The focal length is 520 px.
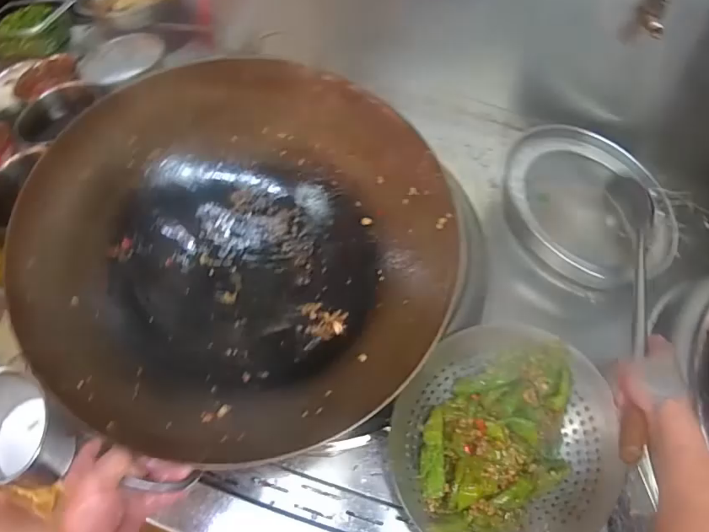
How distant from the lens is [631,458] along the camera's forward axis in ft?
1.408

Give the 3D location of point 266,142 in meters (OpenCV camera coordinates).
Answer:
(-0.116, -0.171, 0.690)

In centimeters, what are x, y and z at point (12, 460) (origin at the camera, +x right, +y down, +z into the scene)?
(-44.7, 23.8, 53.9)

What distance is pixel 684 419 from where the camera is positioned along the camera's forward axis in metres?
0.416

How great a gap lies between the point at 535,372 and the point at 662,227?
0.375m

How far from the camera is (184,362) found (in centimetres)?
57.5

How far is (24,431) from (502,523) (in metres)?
0.625

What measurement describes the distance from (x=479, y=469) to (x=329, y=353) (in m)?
0.227

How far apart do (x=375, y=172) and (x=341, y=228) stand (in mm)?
85

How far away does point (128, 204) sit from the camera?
0.635 metres

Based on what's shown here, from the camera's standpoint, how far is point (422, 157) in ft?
2.004

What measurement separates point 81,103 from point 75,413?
60.9 centimetres

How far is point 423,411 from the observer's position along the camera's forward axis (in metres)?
0.626

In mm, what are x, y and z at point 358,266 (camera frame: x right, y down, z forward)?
(5, 0, 650)

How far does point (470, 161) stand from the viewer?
2.985 ft

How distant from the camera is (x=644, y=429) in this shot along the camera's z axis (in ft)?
1.482

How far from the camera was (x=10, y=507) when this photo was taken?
1.070 metres
